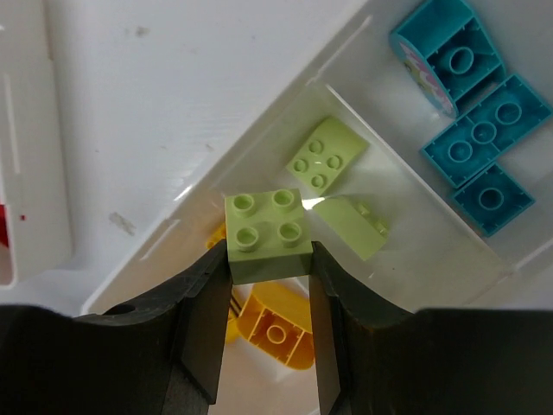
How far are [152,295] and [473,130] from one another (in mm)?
193

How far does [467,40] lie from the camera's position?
0.176 metres

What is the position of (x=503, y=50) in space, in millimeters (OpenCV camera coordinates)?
(119, -84, 181)

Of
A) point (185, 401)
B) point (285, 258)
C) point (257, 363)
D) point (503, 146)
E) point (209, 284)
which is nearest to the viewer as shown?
point (185, 401)

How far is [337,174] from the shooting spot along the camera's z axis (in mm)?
226

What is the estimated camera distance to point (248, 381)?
10.50 inches

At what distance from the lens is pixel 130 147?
11.78 inches

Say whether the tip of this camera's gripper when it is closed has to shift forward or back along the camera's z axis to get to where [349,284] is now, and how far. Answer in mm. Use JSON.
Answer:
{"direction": "back", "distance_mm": 53}

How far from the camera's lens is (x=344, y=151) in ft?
0.731

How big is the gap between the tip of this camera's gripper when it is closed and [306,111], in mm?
91

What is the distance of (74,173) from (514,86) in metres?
0.356

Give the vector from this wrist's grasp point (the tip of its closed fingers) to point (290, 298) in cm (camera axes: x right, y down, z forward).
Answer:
(1.0, 4.6, 8.6)

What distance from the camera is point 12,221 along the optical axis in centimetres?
27.1

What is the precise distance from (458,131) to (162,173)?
22.8 centimetres

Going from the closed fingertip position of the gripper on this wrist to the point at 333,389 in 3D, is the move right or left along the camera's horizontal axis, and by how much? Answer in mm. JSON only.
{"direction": "right", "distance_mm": 17}

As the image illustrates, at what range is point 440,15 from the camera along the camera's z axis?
173 mm

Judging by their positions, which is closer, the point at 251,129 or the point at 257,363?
the point at 251,129

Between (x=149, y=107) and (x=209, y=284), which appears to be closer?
(x=209, y=284)

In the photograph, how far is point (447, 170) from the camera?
0.207 m

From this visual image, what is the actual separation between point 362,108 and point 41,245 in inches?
11.54

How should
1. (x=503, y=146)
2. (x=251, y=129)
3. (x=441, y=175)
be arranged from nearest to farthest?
(x=251, y=129), (x=503, y=146), (x=441, y=175)

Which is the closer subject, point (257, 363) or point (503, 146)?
point (503, 146)

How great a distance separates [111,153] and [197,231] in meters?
0.135

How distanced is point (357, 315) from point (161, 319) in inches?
1.56

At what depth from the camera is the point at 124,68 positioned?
292 mm

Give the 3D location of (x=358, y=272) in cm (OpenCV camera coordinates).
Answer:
(5.4, 4.9, 24.6)

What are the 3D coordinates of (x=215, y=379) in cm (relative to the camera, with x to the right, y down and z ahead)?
(-2.2, 5.7, 11.0)
